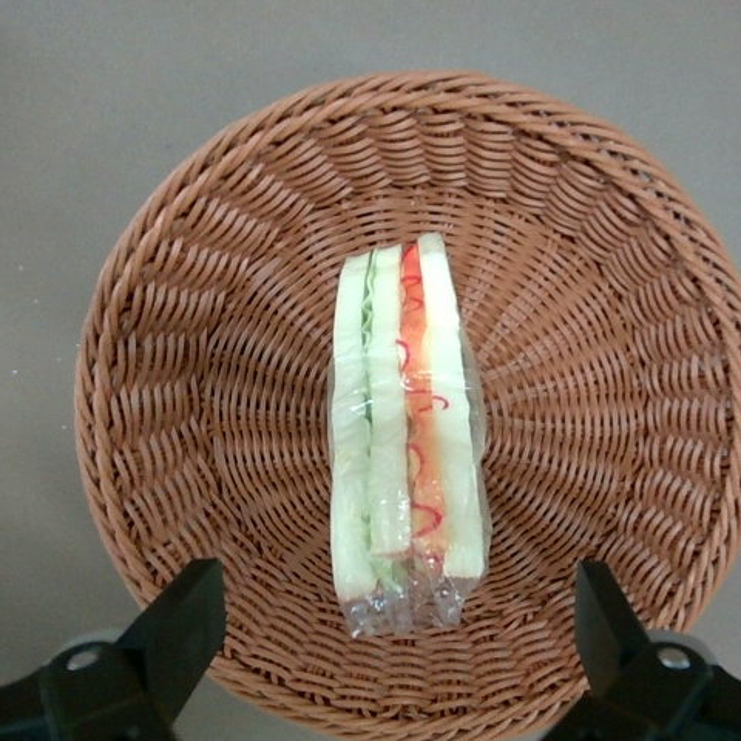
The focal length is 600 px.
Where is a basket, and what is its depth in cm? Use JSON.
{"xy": [630, 278], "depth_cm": 27.3}
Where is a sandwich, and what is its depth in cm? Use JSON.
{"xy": [408, 425], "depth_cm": 20.5}
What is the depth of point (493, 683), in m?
0.28
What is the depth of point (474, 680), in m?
0.28
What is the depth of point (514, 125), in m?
0.24
